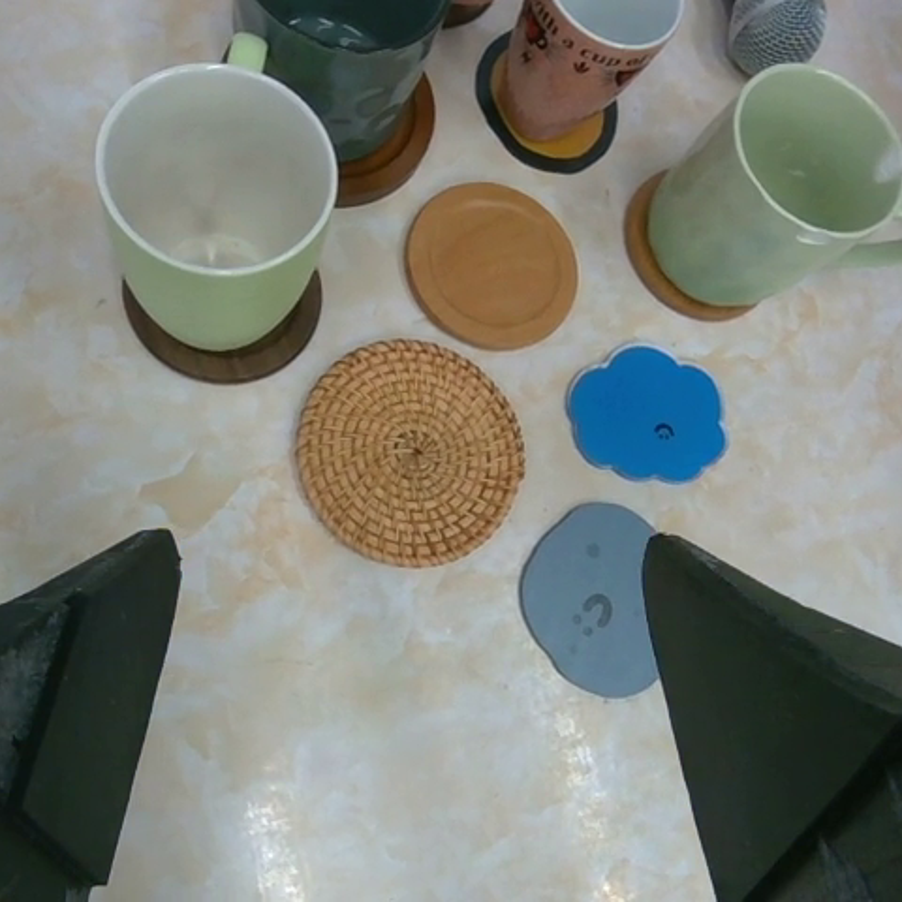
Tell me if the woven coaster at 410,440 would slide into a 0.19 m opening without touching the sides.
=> yes
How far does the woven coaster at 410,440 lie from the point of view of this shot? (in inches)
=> 14.9 in or so.
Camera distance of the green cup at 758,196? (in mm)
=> 346 mm, roughly.
